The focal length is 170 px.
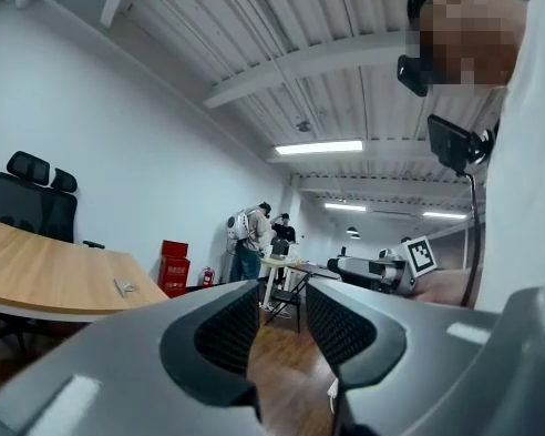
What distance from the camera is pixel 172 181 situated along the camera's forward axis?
67.37 inches

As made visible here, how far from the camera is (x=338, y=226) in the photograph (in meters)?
4.272

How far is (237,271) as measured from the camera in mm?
2276

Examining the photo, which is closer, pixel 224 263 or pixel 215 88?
pixel 215 88

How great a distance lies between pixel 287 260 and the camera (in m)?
2.650

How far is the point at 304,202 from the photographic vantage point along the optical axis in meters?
4.354

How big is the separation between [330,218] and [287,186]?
1.560m

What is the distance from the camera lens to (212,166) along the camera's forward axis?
210.8 centimetres

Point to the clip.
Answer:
(123, 287)

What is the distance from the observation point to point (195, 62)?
1.317m

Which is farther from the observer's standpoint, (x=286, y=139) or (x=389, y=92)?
(x=286, y=139)

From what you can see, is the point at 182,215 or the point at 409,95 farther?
the point at 182,215

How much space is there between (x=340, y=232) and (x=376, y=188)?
1.621 m

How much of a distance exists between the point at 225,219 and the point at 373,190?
9.362ft

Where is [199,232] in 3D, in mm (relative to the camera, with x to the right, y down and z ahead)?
(-931, 192, 2103)

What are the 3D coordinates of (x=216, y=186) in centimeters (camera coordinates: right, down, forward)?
(-76.4, -41.2, 221.9)

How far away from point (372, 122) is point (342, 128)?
16.08 inches

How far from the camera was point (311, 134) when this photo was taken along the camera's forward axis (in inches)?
87.96
